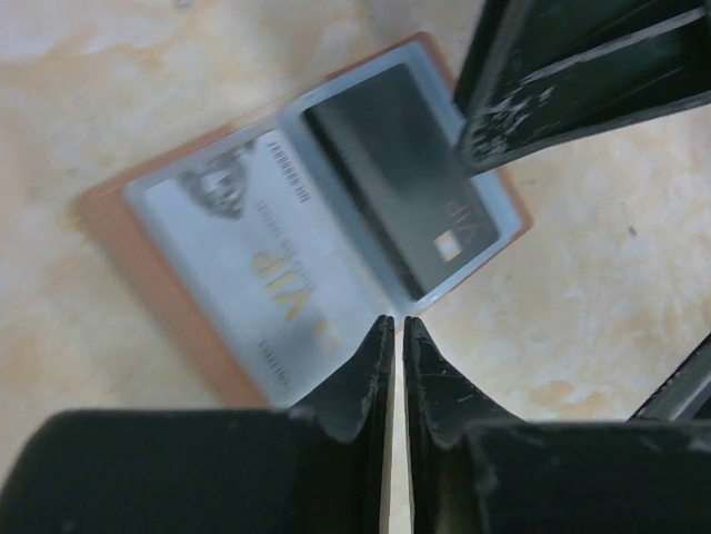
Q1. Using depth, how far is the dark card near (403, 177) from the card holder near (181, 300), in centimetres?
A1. approx. 9.6 cm

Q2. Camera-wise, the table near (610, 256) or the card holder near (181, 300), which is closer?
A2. the card holder

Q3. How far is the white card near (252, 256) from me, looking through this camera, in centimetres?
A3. approx. 17.4 cm

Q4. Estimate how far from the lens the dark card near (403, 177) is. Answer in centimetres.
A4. approx. 19.5 cm

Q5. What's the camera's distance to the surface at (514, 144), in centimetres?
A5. approx. 15.3 cm

